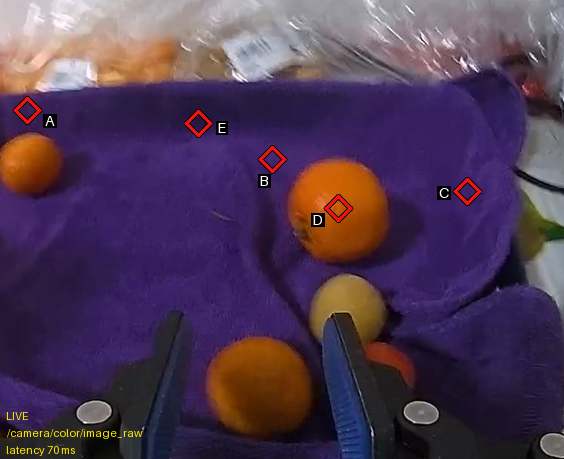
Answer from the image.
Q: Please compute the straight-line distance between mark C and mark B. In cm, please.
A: ~10.7 cm
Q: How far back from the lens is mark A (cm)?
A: ~28.6 cm
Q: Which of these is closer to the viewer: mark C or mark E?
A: mark C
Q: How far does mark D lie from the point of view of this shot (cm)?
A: ~17.6 cm
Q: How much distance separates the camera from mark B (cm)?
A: ~25.3 cm
